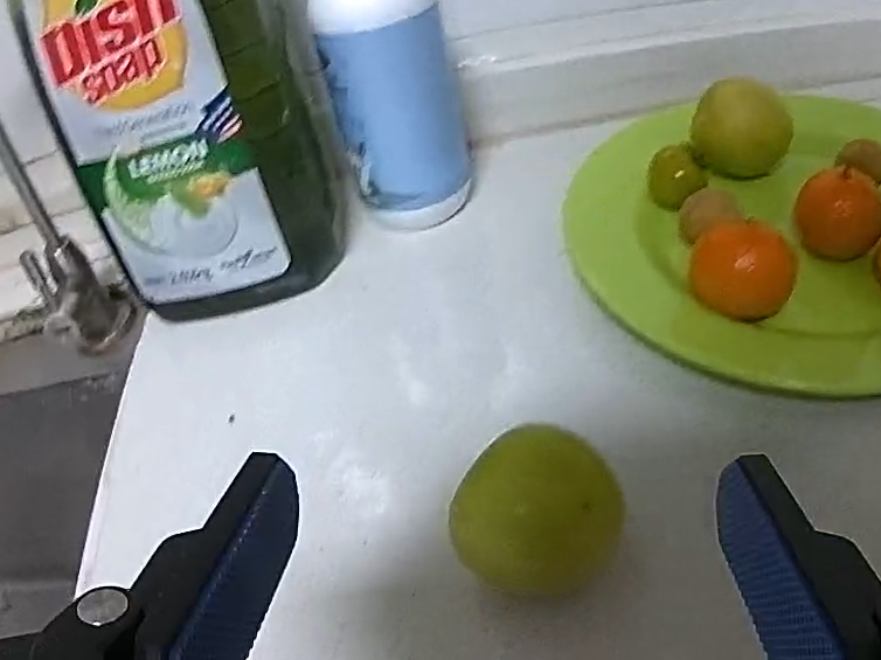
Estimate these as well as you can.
> Suppose the picture is reflected across a vertical line. Would the loose green fruit at (536, 511) then sit to the left or right of the dish soap bottle at (166, 94)?
(A) right
(B) left
B
> If I'm looking into the lens and want the white pump bottle at (394, 70) moved next to the loose green fruit at (536, 511), do I move it to my right or left?
(A) left
(B) right
A
> If I nudge the white pump bottle at (394, 70) closer to the dish soap bottle at (166, 94), which way does it travel in the photo, left or right?
(A) left
(B) right
A
> If a depth map placed the loose green fruit at (536, 511) at the distance where the white pump bottle at (394, 70) really is, would the mapped distance for the loose green fruit at (536, 511) be too high or too low?
(A) too low
(B) too high
B
> Viewing this photo on a small screen that starts at the top and scrolls down, which of the dish soap bottle at (166, 94) or the loose green fruit at (536, 511) comes into view first?
(A) the dish soap bottle
(B) the loose green fruit
A
> Reading the image from its top edge downward, does the loose green fruit at (536, 511) come before the dish soap bottle at (166, 94)?
(A) yes
(B) no
B
